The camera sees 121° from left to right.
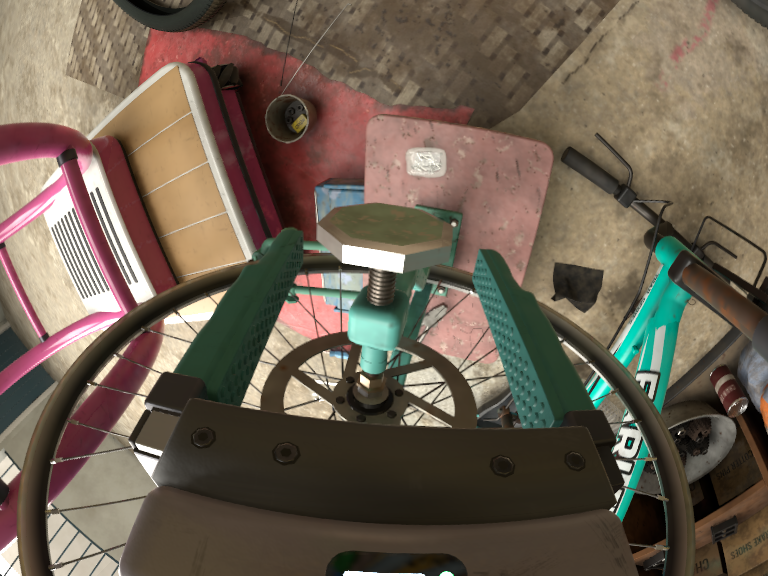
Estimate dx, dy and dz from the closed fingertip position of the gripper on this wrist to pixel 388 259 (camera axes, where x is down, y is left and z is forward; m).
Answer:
(0.003, 0.001, -0.007)

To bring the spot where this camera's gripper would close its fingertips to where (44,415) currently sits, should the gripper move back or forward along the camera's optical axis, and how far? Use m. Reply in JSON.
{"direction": "forward", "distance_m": 0.037}

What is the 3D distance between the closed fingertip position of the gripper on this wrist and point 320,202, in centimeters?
50.6

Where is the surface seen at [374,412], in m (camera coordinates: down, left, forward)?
(0.087, 0.007, 0.243)

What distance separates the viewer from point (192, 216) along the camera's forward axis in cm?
58.7

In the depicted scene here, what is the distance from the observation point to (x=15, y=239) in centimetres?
125.9

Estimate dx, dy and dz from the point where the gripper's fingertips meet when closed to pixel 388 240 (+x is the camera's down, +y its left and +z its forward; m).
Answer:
(-0.007, 0.001, 0.002)

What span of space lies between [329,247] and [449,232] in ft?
0.205

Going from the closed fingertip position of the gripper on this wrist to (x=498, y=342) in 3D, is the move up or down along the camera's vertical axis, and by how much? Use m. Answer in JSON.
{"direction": "down", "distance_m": 0.035}

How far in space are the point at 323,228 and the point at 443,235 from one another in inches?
2.36

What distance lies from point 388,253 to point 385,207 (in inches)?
2.37

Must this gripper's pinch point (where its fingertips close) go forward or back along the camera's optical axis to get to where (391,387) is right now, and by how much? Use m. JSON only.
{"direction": "forward", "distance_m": 0.100}

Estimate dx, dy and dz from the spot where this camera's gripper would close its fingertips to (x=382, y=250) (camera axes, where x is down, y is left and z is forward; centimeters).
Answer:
(-0.1, 0.4, -0.8)

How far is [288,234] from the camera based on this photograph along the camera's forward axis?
154mm

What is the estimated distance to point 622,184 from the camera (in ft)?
1.740

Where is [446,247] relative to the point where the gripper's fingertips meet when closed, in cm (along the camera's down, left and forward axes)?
(-0.4, -2.7, 0.4)

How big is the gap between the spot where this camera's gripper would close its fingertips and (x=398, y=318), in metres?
0.048

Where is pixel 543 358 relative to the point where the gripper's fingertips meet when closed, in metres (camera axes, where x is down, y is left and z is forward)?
(0.036, -0.043, -0.070)

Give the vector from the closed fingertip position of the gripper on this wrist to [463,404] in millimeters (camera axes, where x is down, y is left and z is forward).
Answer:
(102, -56, 90)

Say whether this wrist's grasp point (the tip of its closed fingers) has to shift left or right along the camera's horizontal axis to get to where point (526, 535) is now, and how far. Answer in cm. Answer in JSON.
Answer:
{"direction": "right", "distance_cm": 1.9}
